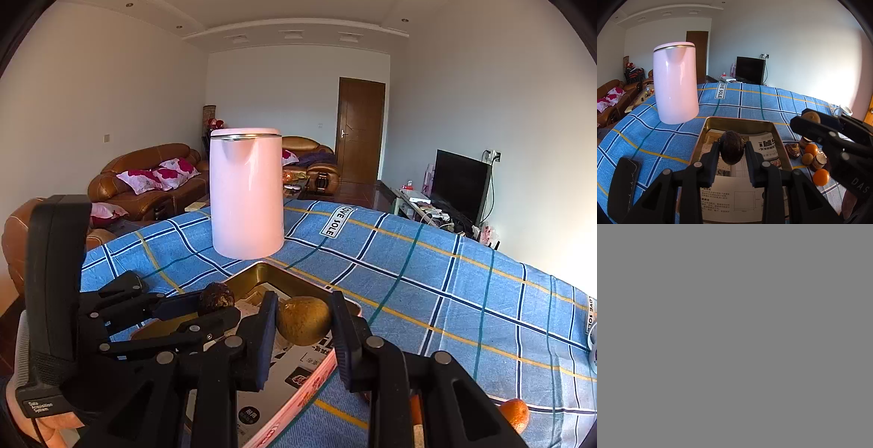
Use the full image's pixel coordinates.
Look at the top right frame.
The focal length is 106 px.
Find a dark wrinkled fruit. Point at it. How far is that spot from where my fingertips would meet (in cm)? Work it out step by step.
Where the fingertips would meet: at (731, 145), depth ~ 13.1 cm
Dark wrinkled fruit: at (732, 149), depth ~ 10.1 cm
Ahead = object depth - fingertip depth = 10.1 - 13.1 = -3.0 cm
Right of the fingertips ~ 0.0 cm
Down from the fingertips ~ -0.3 cm
Straight-line distance = sqrt(ahead**2 + right**2 + down**2) = sqrt((-3.0)**2 + 0.0**2 + (-0.3)**2) = 3.0 cm
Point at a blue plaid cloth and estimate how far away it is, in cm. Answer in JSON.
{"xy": [752, 102], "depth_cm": 38.2}
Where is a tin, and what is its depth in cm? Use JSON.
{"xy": [737, 121], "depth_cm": 23.0}
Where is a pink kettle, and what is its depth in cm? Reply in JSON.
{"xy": [675, 83], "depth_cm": 21.7}
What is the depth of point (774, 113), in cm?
35.2
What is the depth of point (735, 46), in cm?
216.1
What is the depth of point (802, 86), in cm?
113.8
